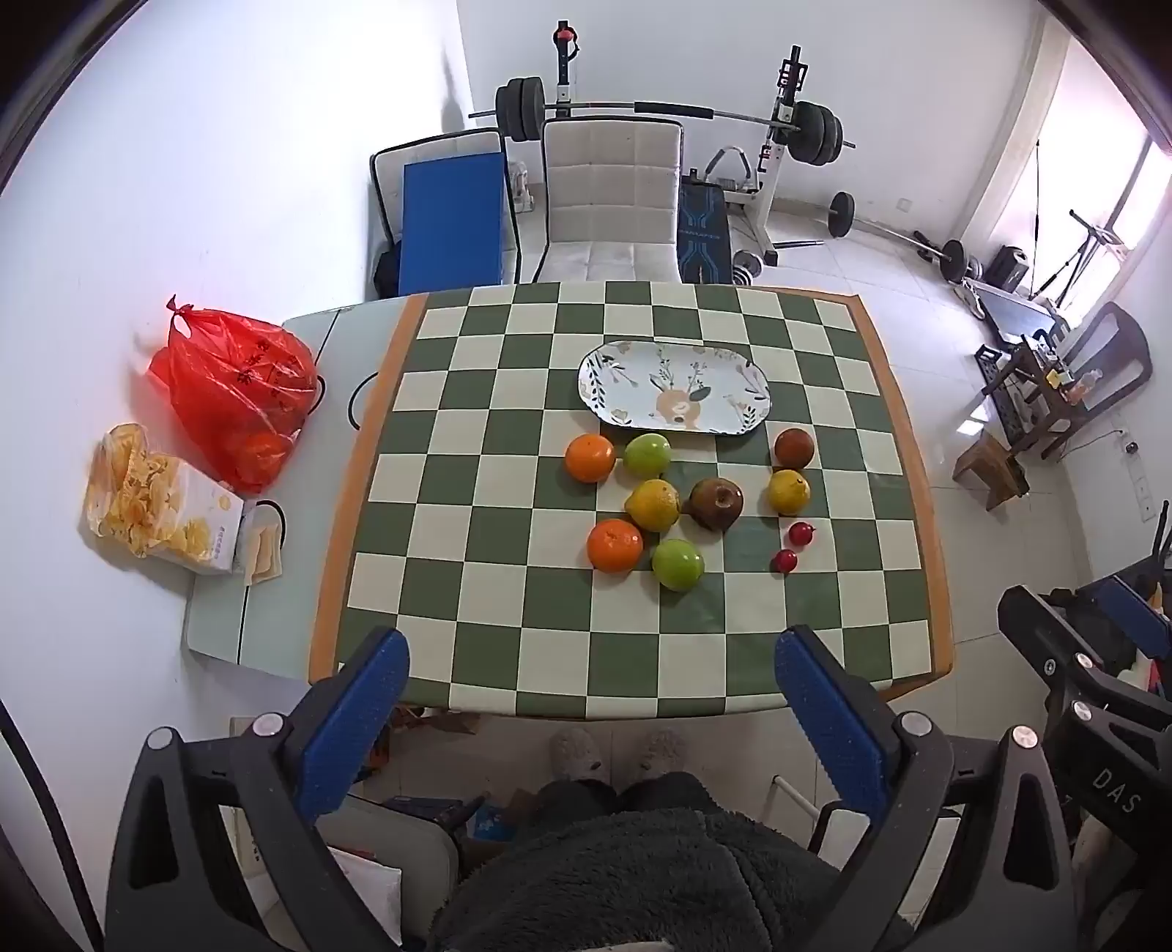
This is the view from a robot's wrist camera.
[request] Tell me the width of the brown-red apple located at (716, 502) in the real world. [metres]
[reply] 0.064 metres.
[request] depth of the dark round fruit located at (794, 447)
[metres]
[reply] 0.531 metres.
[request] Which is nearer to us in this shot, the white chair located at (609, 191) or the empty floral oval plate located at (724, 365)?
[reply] The empty floral oval plate.
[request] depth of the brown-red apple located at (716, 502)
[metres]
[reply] 0.493 metres.
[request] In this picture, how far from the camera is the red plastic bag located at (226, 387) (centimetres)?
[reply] 45.2 centimetres.
